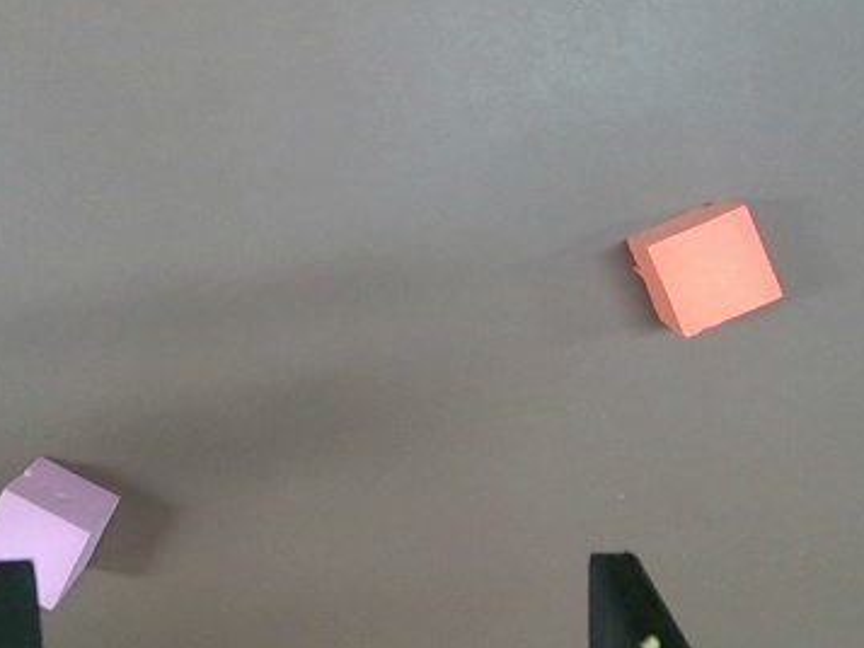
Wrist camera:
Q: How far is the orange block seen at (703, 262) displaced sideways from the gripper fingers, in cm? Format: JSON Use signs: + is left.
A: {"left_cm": -20.1}
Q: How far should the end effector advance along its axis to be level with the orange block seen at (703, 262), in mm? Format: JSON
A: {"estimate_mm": 375}
